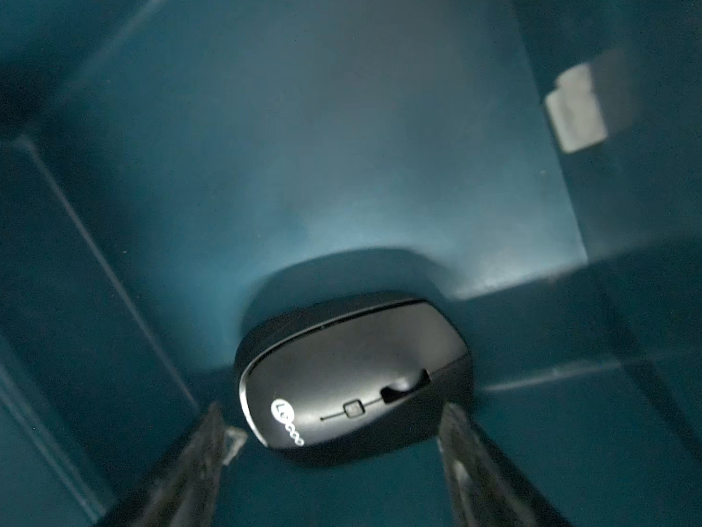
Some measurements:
Is the gripper lined up with the black mouse at 353,376 to within 20 millimeters? (yes/no)
Yes.
